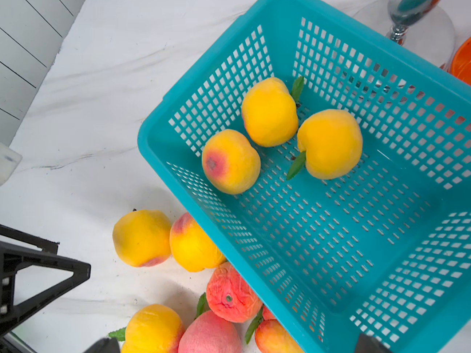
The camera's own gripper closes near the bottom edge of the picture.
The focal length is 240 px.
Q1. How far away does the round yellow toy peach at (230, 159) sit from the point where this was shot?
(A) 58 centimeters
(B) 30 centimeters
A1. (B)

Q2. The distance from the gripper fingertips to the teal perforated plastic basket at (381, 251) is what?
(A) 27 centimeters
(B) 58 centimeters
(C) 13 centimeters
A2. (A)

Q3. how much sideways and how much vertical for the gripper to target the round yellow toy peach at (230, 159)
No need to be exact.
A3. left by 1 centimeter, then up by 1 centimeter

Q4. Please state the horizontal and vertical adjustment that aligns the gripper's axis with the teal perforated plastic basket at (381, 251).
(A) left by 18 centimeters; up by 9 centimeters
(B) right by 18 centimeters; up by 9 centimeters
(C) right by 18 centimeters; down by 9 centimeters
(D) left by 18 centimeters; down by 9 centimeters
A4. (C)

